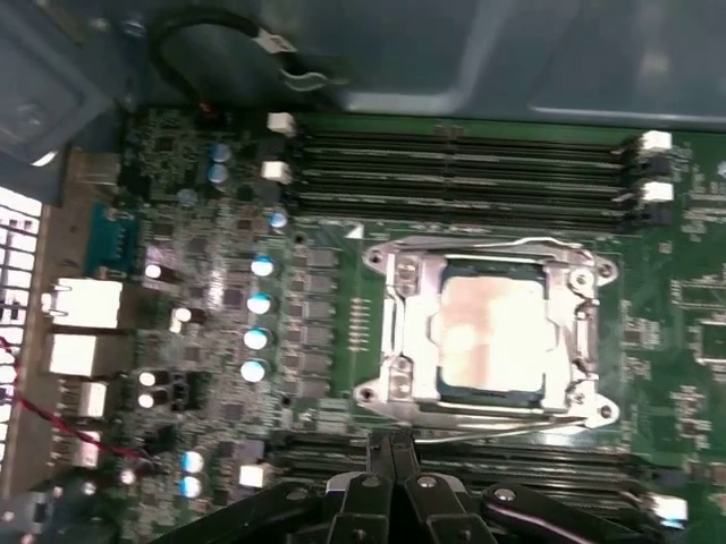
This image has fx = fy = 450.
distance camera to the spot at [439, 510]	10cm.
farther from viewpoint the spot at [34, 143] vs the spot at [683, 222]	The spot at [683, 222].
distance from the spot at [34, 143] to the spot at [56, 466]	12cm.
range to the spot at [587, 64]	15cm.
